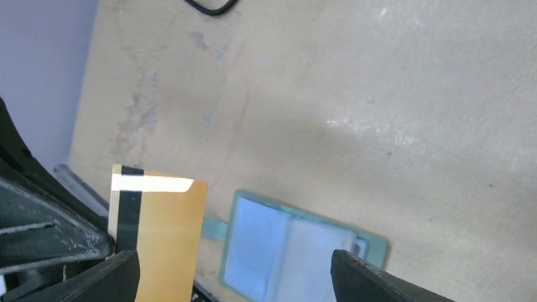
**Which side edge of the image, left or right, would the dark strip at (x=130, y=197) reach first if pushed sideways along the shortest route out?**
left

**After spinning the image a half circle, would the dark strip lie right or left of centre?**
right

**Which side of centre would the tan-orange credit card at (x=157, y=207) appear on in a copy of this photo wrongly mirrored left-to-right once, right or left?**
right

